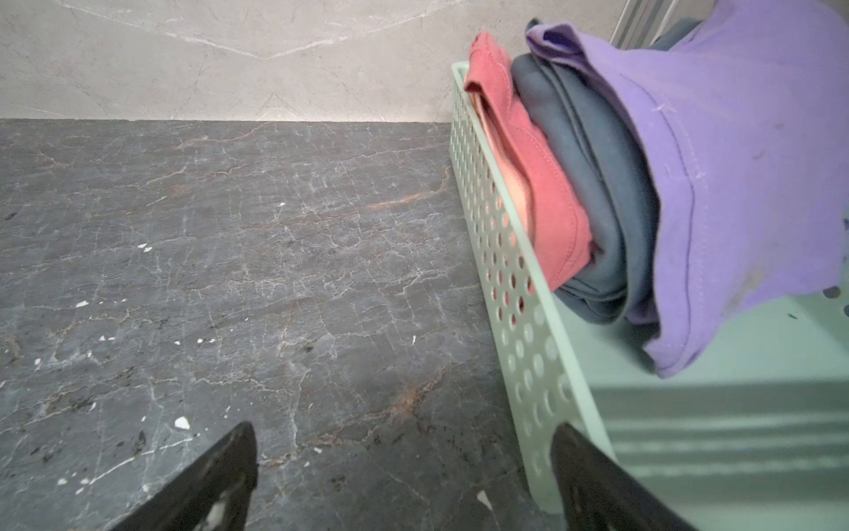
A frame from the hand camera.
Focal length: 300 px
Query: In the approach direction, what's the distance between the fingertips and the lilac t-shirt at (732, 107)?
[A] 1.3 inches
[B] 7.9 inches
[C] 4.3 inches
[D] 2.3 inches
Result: C
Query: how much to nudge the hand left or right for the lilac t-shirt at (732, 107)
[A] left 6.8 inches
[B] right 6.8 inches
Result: B
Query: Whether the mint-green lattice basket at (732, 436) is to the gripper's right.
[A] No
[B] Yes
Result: B
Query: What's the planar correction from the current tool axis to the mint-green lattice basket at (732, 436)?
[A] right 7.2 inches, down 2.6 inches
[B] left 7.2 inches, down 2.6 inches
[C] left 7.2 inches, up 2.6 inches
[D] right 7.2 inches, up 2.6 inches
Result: A
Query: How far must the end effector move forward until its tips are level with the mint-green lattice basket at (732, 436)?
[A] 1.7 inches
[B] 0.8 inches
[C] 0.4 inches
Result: A
